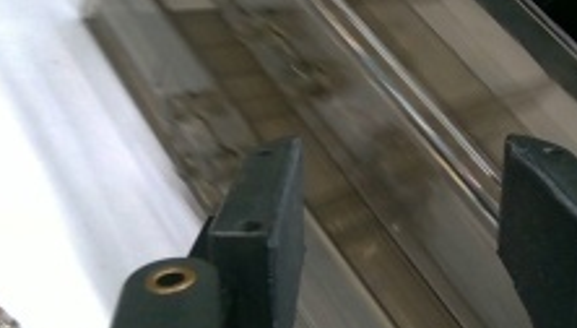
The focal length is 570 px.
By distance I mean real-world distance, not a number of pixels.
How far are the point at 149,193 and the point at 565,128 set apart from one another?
6.76 inches

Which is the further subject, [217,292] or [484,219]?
[484,219]

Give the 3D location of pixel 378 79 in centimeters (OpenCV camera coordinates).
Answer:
(2.3, -2.1, 14.1)

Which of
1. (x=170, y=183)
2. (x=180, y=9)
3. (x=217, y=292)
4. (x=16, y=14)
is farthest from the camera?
(x=16, y=14)

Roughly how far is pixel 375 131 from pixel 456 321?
0.178 ft

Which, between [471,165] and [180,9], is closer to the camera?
[471,165]

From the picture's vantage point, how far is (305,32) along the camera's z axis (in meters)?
0.16

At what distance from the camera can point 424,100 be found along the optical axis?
0.14m

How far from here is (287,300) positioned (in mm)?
82

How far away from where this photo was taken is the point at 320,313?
18.8cm

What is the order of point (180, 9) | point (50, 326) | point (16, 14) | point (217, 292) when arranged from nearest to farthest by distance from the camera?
point (217, 292), point (50, 326), point (180, 9), point (16, 14)

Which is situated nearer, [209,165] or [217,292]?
[217,292]

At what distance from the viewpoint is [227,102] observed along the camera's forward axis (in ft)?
0.65

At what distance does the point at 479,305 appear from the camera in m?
0.14

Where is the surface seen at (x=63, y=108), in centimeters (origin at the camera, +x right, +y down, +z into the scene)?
(-8.8, -2.2, 23.4)

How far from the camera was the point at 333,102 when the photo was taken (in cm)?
16.0

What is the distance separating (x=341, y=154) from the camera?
0.535 feet

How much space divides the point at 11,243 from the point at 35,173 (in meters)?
0.03

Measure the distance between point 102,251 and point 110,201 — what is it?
0.81 inches

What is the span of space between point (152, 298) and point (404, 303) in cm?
10.7

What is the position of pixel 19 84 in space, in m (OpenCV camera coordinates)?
(-0.104, -0.031, 0.233)

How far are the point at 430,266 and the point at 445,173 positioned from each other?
0.03 m

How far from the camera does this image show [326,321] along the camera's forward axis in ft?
0.61
